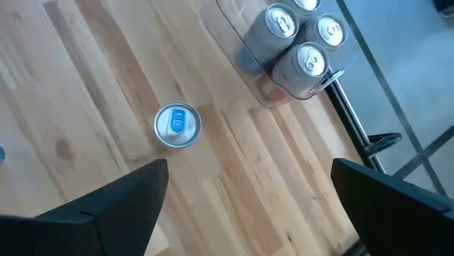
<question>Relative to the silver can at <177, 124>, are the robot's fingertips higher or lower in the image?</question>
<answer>Lower.</answer>
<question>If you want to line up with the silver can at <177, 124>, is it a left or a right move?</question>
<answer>Left.</answer>
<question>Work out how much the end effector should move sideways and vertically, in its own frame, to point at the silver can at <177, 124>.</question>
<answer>Left by 2.8 inches; down by 1.1 inches.</answer>
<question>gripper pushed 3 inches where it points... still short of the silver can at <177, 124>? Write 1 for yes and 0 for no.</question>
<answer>1</answer>
